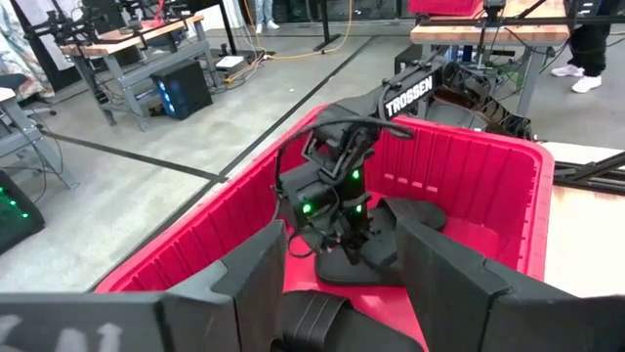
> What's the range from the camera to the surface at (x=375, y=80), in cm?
354.7 centimeters
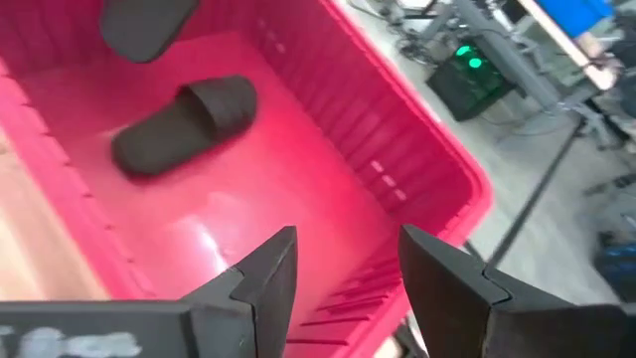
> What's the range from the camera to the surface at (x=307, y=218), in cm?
54.1 centimeters
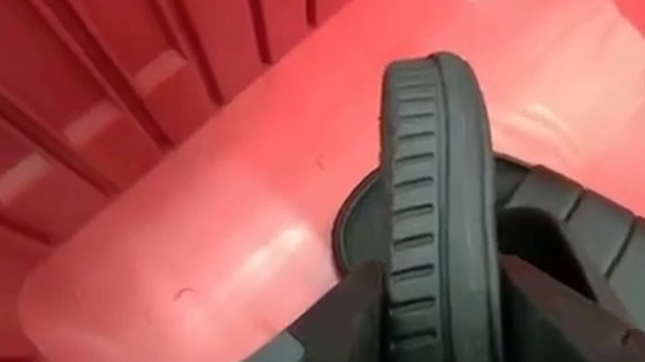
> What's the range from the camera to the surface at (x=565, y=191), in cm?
21.0 centimeters
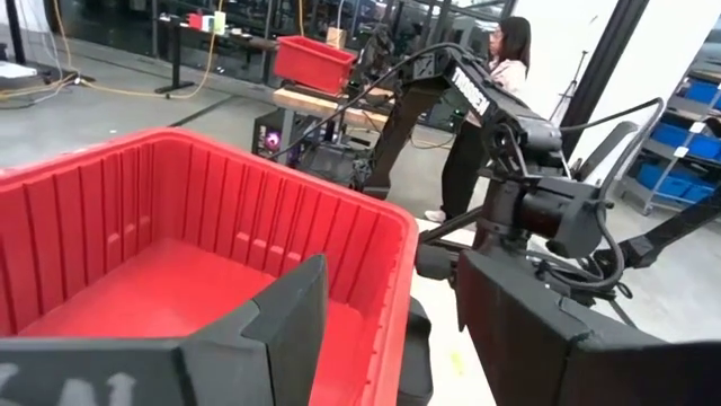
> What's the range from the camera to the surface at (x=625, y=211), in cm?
477.9 centimeters
